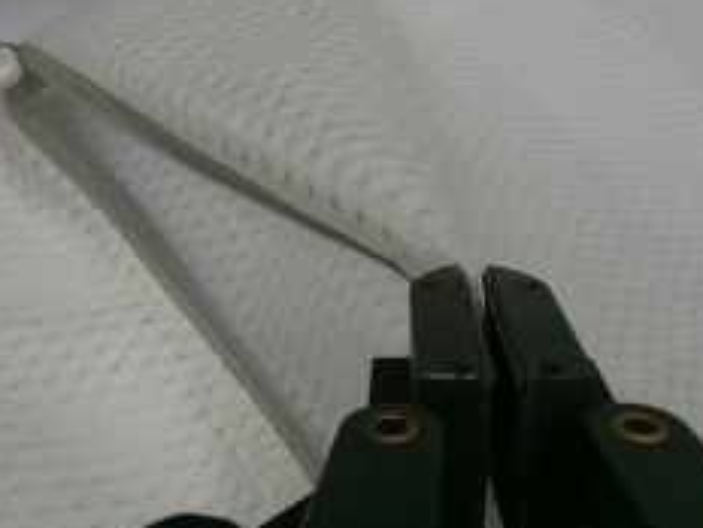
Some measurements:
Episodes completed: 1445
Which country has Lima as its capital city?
Peru

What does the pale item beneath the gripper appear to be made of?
White textured or mesh fabric

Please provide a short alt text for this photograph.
Dark gripper over a partly open zipper on white fabric

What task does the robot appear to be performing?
Opening or closing a zipper

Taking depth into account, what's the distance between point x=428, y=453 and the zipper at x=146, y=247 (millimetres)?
I get 141mm.

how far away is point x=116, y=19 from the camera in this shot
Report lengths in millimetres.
That's 210mm.

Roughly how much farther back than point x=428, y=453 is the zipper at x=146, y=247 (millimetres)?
Looks like 123mm.

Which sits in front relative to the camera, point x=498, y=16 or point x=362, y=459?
It's point x=362, y=459.

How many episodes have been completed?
1445 episodes

